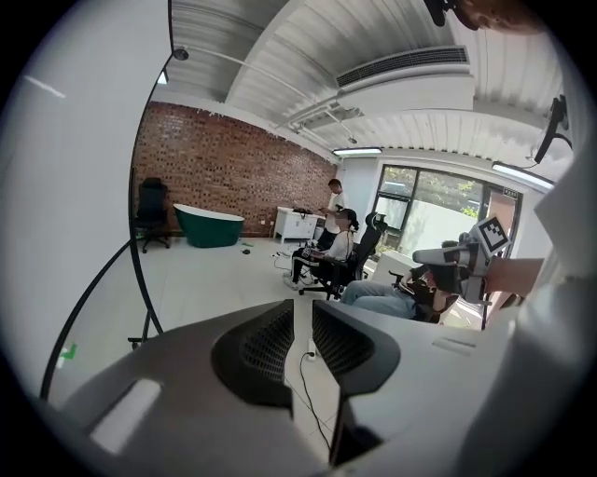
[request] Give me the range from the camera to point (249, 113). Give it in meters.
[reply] From the viewpoint of this photo, point (249, 113) is 2.16 m away.
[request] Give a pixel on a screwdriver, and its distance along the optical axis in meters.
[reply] I'd need a view that shows the screwdriver, and this one doesn't.
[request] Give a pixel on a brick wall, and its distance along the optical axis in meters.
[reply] (225, 159), 2.29 m
